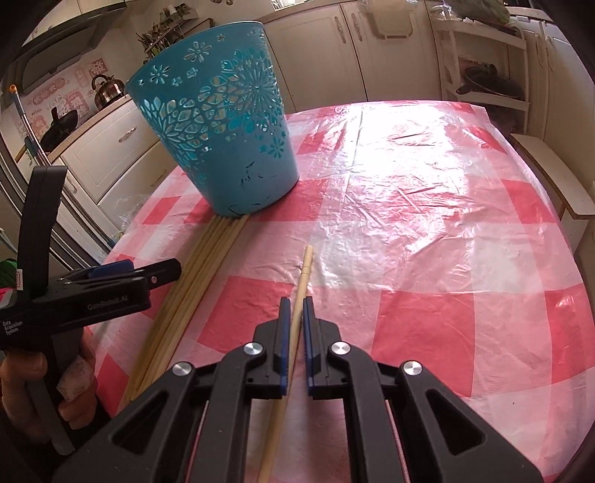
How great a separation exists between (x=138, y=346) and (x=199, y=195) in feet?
0.665

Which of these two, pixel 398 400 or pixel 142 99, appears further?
pixel 142 99

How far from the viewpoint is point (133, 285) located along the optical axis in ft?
0.366

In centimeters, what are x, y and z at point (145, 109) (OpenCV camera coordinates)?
(-12.0, -11.0, 12.5)

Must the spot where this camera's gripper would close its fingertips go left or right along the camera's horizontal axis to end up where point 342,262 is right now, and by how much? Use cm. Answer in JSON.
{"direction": "right", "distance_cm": 2.8}

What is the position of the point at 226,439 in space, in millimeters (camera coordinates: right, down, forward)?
(-17, 46, 39)

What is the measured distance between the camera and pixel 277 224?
19.1cm

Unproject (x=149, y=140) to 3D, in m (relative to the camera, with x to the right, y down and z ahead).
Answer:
(-0.857, -0.626, 1.012)

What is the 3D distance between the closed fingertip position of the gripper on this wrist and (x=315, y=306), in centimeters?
1.0

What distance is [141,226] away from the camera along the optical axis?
0.288 metres

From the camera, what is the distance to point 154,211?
11.90 inches

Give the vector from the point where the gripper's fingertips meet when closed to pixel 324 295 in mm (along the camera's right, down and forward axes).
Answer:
(15, -8, 5)

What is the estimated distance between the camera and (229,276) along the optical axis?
0.558ft

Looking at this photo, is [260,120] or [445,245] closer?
[445,245]

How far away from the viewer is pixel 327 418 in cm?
8.7

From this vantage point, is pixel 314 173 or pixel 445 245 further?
pixel 314 173

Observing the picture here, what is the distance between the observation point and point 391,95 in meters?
0.829

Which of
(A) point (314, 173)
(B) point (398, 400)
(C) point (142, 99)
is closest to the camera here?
(B) point (398, 400)

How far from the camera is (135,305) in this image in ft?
0.372

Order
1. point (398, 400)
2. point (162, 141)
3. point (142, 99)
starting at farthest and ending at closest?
point (162, 141) → point (142, 99) → point (398, 400)

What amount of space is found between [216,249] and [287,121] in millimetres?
280

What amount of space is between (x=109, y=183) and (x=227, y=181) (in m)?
1.133

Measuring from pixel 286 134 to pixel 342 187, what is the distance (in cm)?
7.0

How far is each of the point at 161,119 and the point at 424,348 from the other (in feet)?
0.739

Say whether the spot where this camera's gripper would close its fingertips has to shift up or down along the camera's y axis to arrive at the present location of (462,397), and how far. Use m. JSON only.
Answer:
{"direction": "down", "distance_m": 0.033}

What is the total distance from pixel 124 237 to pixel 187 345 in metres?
0.258

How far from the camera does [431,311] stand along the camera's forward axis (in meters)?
0.104
